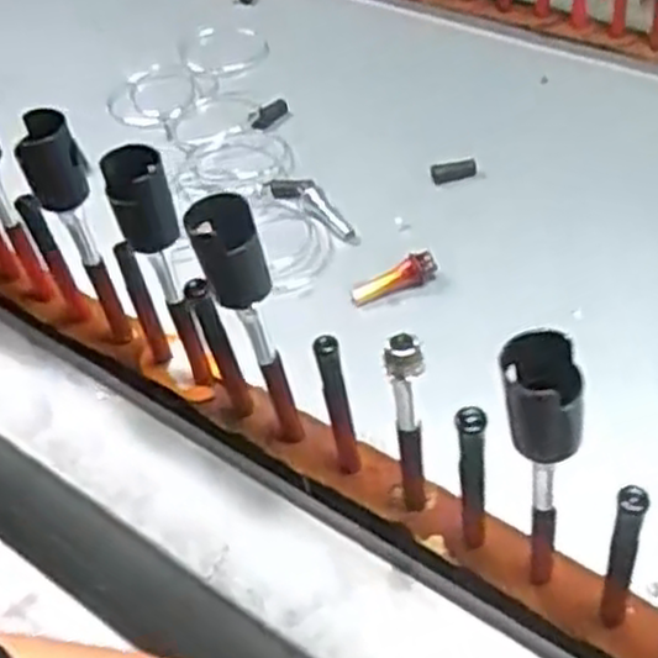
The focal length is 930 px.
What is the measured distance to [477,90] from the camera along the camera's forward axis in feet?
3.56

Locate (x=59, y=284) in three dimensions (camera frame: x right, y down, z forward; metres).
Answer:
(-0.248, -0.042, 0.878)

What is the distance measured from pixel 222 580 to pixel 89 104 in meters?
1.04

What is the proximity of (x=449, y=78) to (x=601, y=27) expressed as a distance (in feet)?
0.66

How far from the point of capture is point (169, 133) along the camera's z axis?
1.12 meters

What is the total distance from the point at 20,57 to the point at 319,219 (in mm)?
823

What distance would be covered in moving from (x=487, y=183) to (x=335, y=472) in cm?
39.4

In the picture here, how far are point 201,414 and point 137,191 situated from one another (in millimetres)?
222

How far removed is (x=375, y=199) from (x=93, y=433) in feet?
1.23

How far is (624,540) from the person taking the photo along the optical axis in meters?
0.55

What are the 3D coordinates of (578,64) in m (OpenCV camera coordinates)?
(0.298, -0.316, 1.089)

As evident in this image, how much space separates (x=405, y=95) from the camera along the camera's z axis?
1.10 m

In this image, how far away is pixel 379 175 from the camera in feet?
3.28

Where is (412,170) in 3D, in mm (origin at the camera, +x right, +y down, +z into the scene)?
(91, -171, 998)

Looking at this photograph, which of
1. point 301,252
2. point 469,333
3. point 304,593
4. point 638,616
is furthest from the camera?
point 301,252

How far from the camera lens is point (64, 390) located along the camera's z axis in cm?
86.1

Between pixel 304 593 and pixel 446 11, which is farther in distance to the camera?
pixel 446 11

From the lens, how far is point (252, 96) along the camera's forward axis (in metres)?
1.15

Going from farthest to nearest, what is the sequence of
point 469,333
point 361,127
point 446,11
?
point 446,11 → point 361,127 → point 469,333

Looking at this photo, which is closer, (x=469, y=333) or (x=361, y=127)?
(x=469, y=333)

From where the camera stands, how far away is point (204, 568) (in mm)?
715

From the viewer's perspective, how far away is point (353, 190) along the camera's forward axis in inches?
38.96

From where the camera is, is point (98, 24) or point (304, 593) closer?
point (304, 593)
